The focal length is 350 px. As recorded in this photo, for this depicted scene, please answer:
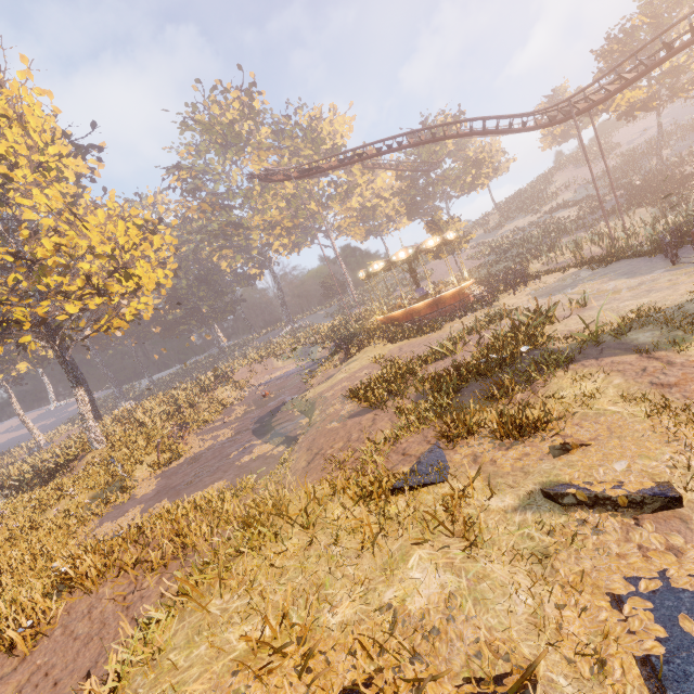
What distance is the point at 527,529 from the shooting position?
384cm

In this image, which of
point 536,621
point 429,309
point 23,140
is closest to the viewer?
point 536,621

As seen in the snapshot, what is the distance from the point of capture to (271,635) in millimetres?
3381

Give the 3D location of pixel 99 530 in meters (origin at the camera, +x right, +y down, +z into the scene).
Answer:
(-7.56, 5.61, 10.59)

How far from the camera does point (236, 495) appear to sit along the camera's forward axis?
8.48 m

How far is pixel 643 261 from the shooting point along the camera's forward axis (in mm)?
15023

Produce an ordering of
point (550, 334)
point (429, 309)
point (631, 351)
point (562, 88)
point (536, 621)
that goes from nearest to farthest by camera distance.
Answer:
point (536, 621), point (631, 351), point (550, 334), point (429, 309), point (562, 88)

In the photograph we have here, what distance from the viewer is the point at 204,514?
721 centimetres

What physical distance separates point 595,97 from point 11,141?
102 feet

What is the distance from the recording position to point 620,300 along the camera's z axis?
34.1ft

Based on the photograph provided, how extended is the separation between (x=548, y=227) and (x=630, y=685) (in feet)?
140

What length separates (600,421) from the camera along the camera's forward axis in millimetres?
4992

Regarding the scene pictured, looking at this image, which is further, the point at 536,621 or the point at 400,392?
the point at 400,392

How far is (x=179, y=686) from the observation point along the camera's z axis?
299cm

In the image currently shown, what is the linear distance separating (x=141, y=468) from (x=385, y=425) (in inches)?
500

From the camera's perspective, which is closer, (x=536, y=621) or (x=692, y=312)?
(x=536, y=621)

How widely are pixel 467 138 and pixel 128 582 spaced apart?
71799 mm

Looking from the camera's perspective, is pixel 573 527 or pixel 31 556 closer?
pixel 573 527

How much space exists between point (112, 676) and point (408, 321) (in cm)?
2293

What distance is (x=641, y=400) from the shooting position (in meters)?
5.05

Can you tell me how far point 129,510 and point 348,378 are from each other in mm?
9137

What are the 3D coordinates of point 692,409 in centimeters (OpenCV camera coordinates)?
(468, 84, 470)

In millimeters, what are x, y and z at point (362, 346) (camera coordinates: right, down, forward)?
(953, -33, 21031)
